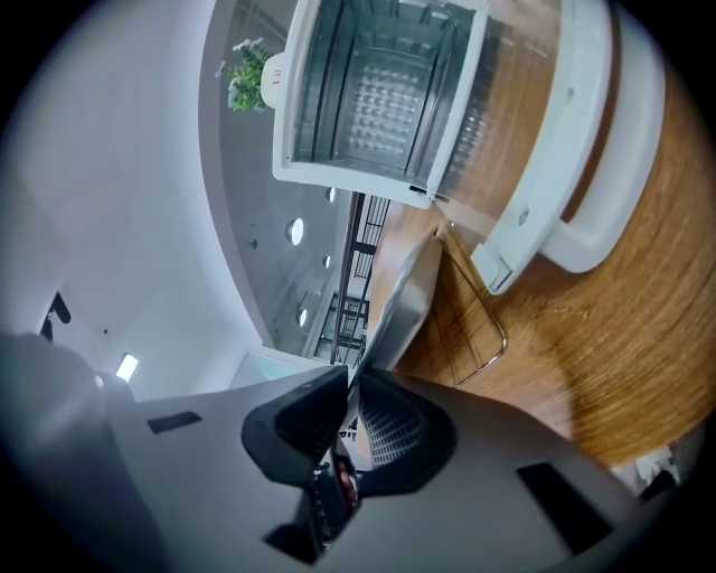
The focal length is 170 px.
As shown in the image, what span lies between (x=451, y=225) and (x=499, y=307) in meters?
0.129

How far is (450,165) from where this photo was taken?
0.669ft

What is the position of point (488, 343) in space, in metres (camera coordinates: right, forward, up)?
(0.098, 0.102, -0.044)

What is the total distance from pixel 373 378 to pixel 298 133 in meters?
0.324

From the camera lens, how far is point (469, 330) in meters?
0.125

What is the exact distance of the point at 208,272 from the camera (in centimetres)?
170.6

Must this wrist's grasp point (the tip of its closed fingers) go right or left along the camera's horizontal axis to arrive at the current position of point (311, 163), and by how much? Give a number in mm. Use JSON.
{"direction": "left", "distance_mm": 59}

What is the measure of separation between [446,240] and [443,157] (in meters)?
0.116

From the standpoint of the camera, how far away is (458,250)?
168 millimetres

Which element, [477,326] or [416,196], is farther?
[416,196]

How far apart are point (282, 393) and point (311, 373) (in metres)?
0.025

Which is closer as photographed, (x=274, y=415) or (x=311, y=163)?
(x=274, y=415)

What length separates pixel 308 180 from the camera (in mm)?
235

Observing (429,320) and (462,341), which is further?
(429,320)

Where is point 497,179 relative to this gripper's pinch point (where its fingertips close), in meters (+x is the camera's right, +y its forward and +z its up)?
(0.143, 0.012, 0.153)

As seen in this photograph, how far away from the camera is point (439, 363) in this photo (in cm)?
15.0

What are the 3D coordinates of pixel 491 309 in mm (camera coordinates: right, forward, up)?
(105, 108, -20)

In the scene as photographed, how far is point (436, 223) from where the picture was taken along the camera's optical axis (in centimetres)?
23.2

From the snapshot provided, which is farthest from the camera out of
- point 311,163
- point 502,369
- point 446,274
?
point 311,163

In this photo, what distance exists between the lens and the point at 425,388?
0.234 feet

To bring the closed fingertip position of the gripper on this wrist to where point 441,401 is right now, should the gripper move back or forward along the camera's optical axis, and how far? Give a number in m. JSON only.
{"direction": "back", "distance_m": 0.048}

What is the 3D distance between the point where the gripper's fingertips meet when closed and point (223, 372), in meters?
3.183

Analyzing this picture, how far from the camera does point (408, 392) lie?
70 mm

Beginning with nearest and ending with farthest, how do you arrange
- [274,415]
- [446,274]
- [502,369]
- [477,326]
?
[274,415] → [502,369] → [477,326] → [446,274]

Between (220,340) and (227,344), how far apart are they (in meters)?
0.151

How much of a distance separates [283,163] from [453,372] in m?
0.339

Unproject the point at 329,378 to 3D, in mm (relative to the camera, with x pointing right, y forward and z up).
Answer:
(-14, 84, -51)
